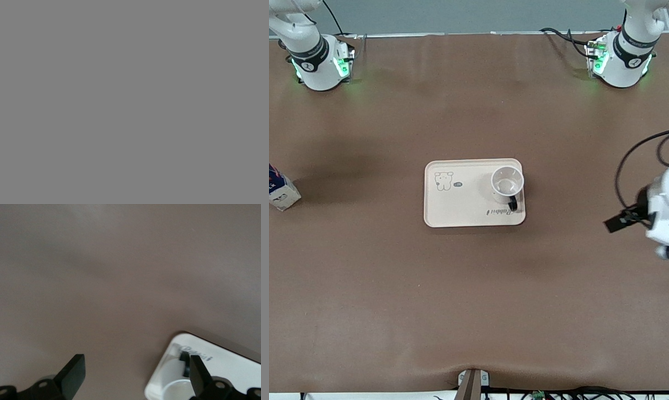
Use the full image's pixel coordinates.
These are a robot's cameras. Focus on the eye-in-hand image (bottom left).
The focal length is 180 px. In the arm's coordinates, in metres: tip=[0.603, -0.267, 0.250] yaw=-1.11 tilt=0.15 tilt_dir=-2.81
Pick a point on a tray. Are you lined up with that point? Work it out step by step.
Tray: pixel (248, 374)
Going straight down, the gripper lands at: (146, 297)
Error right in the picture ~ 0.260 m
Error up in the picture ~ -0.211 m
Picture right, in the arm's axes = (cos(yaw), sin(yaw)) = (cos(-1.11), sin(-1.11)) = (0.445, -0.896)
Picture up, in the arm's axes = (-sin(yaw), cos(yaw)) = (0.896, 0.445)
Move = error right * picture right + error up * picture up = 0.260 * (0.445, -0.896) + (-0.211) * (0.896, 0.445) = (-0.073, -0.327) m
New position = tip + move = (0.603, -0.267) + (-0.073, -0.327) = (0.530, -0.594) m
Distance to move = sqrt((-0.073)**2 + (-0.327)**2) = 0.335 m
Lined up (within 0.02 m)? 0.335 >= 0.02, so no
